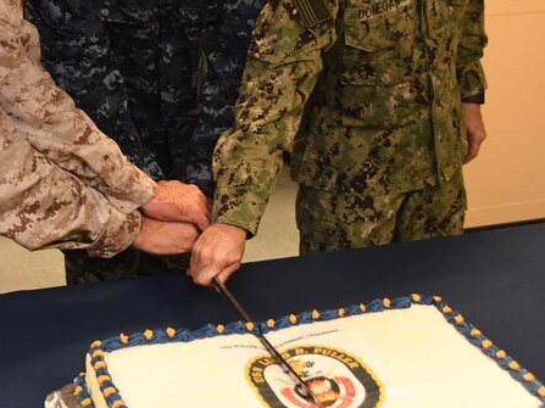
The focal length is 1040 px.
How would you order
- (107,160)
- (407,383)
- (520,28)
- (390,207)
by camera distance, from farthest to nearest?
(520,28) > (390,207) > (107,160) > (407,383)

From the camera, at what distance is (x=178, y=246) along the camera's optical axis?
1.86m

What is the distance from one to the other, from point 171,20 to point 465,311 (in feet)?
2.85

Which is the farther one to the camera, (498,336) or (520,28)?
(520,28)

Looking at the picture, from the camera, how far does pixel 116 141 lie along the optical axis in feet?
6.99

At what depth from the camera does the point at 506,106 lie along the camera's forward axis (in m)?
3.74

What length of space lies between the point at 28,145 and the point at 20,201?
0.10m

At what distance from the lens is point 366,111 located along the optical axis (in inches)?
85.8

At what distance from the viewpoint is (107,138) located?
75.1 inches

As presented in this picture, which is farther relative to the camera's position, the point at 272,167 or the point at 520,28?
the point at 520,28

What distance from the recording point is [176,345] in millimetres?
1509

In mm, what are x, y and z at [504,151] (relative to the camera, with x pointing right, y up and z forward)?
(820, 191, 3810)

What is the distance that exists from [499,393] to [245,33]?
3.29ft

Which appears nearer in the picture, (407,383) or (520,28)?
(407,383)

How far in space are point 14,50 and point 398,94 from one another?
32.5 inches

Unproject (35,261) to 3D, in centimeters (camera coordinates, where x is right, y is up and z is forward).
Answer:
(-83, -20, 361)

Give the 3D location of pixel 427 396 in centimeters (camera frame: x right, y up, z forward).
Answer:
(20, -25, 142)

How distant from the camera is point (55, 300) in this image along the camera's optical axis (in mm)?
1730

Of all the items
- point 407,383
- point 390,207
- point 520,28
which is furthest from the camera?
point 520,28

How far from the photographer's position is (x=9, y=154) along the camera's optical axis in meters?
1.66

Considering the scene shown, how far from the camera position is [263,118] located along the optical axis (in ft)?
6.30

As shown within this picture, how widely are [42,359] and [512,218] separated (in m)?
2.69

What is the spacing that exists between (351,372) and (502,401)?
0.65ft
